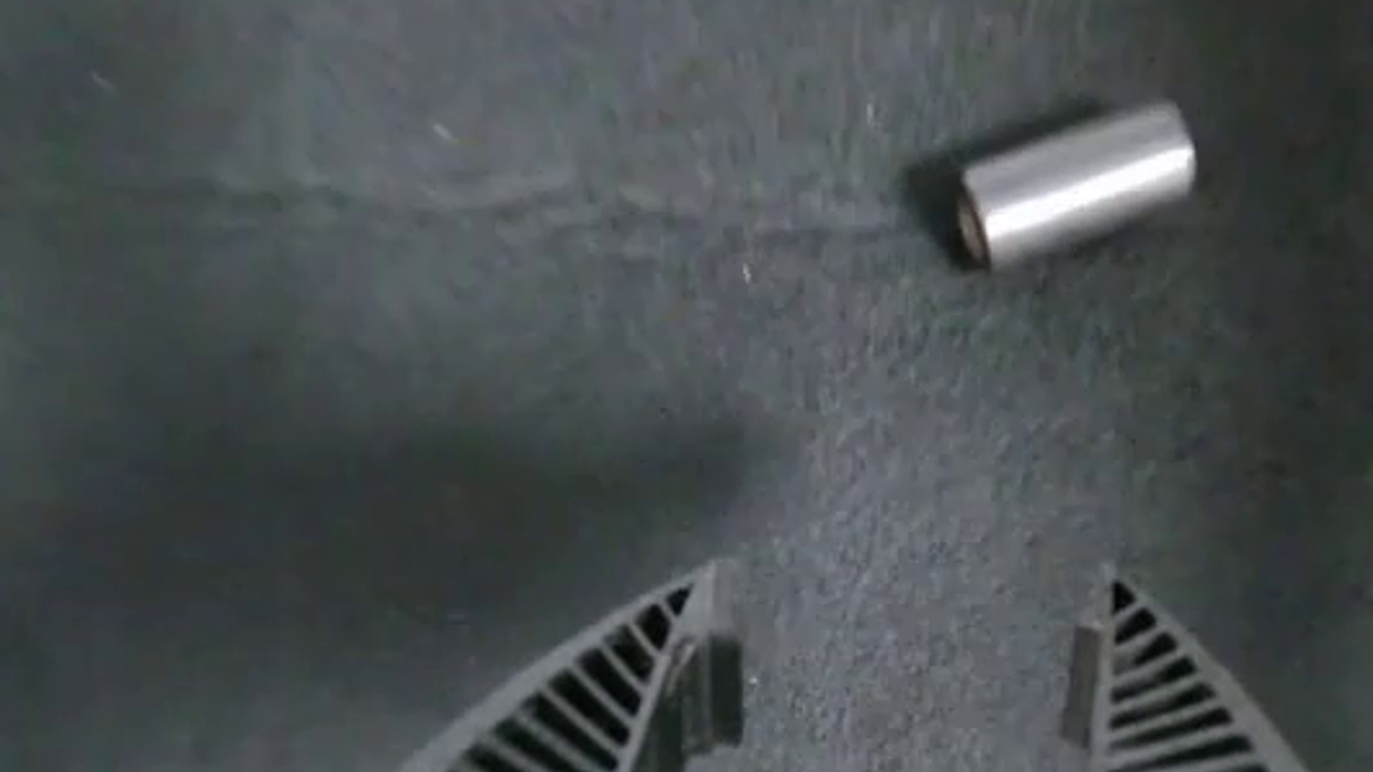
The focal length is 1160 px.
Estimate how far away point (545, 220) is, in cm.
19.8
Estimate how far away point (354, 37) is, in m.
0.21
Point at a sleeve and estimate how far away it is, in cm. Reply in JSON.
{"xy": [1080, 184], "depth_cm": 18.0}
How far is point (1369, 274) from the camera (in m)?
0.19
